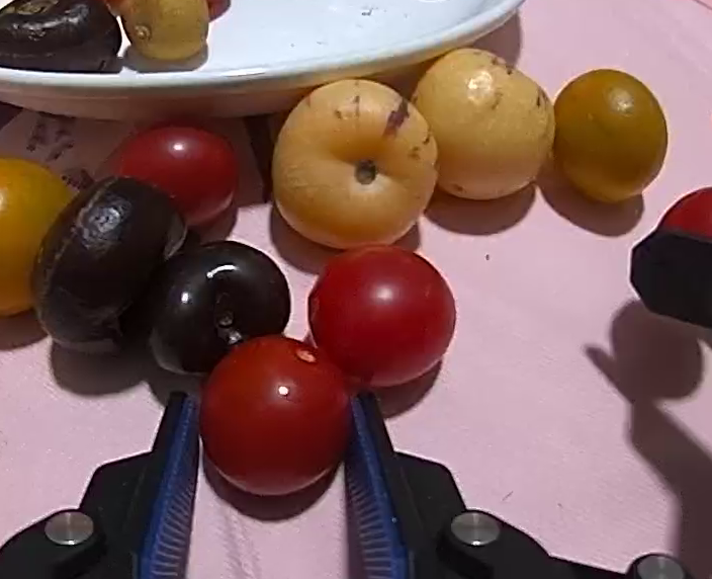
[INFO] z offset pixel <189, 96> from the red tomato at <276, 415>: 3.1 centimeters
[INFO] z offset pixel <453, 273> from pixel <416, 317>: 3.5 centimeters
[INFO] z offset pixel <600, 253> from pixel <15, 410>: 4.3 centimeters
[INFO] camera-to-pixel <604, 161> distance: 15.5 centimeters
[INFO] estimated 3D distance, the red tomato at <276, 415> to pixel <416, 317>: 3.4 centimeters
